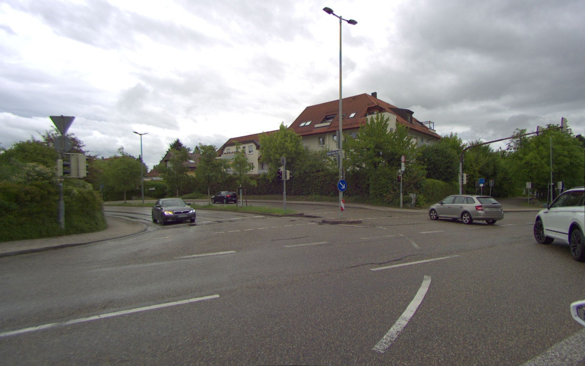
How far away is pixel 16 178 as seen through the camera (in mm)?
10022

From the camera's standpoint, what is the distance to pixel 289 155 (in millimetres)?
37217

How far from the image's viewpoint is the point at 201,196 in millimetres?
46893

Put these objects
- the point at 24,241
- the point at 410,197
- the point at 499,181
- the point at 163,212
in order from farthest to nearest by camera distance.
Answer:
the point at 499,181
the point at 410,197
the point at 163,212
the point at 24,241

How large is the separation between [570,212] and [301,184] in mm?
29380

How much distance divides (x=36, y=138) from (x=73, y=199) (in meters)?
9.89

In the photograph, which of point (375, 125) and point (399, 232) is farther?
point (375, 125)

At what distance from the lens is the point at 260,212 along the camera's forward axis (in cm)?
2011

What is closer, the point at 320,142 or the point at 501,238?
the point at 501,238

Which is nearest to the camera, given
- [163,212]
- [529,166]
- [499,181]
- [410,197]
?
[163,212]

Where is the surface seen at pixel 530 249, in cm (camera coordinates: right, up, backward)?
(612, -159, -778)

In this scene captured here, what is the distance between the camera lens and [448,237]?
9.68 m

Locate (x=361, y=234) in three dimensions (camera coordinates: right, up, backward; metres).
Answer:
(2.31, -1.63, -10.36)

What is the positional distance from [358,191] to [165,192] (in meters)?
44.0

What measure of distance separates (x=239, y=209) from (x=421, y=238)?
16.1 m

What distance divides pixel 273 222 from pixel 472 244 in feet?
27.4

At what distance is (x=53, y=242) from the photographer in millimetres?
8792

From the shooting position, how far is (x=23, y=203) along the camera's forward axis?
10.1 metres

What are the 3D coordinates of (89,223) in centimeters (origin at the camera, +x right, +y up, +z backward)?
(-878, -158, -1283)

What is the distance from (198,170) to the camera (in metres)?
28.5

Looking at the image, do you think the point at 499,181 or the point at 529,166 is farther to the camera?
the point at 499,181

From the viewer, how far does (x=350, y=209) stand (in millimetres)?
21270

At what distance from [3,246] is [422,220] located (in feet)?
51.9
